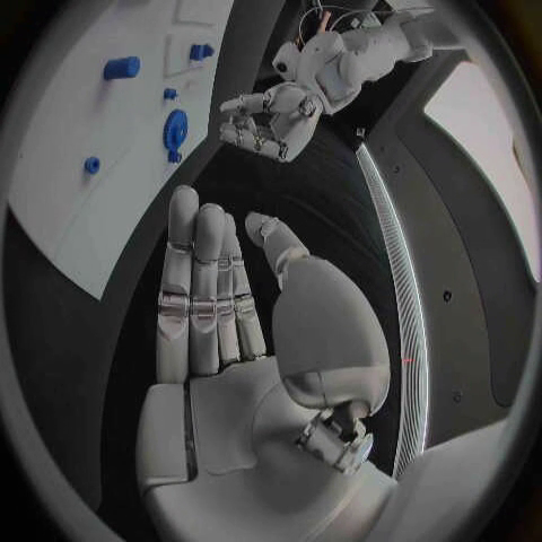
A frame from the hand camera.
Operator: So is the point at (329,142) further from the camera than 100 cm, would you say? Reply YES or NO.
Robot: YES.
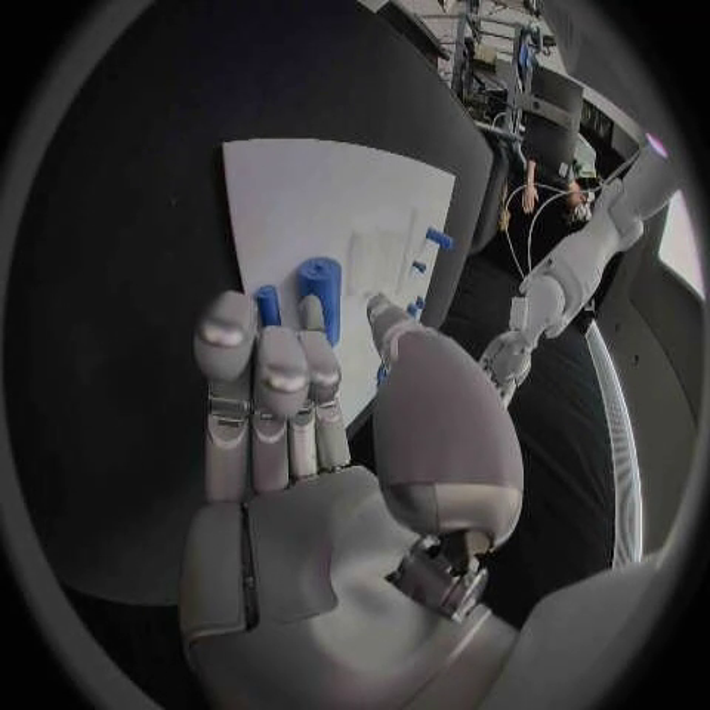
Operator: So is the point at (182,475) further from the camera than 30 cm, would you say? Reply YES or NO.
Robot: NO.
